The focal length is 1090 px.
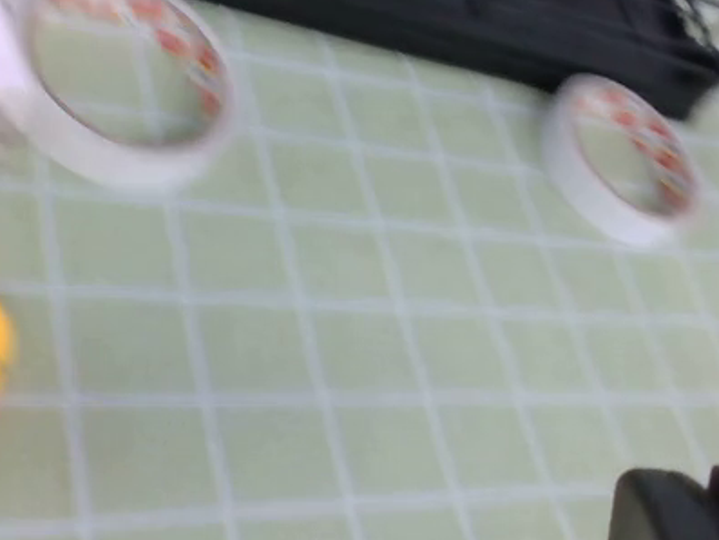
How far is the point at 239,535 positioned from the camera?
1.114ft

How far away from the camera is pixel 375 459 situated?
0.385 metres

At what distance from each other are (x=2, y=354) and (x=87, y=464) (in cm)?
5.0

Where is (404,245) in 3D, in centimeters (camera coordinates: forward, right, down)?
(45.6, 1.9, -1.0)

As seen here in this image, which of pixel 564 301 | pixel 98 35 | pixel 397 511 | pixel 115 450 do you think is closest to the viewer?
pixel 115 450

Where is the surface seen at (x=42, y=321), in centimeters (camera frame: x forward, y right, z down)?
(34.4, -10.1, 1.7)

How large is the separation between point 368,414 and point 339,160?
0.119 meters

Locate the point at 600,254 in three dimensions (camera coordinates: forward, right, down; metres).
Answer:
(0.531, 0.113, -0.007)

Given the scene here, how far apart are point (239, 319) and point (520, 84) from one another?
24.6 cm

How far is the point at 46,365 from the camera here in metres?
0.335

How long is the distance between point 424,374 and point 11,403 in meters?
0.163

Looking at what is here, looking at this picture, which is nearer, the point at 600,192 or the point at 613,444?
the point at 613,444

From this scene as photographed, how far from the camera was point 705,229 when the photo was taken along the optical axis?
60.0 centimetres

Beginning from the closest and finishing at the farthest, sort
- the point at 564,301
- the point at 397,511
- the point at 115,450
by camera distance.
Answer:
the point at 115,450 < the point at 397,511 < the point at 564,301

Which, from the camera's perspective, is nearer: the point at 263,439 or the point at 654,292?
the point at 263,439

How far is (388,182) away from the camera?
0.472 meters

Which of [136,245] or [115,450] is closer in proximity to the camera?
[115,450]

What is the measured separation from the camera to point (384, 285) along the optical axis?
436 mm

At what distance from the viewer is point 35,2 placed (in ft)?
1.344

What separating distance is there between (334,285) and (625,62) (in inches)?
9.74

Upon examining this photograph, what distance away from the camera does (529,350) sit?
46.3 cm

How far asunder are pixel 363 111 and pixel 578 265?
0.124 meters

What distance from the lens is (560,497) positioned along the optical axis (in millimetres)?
427
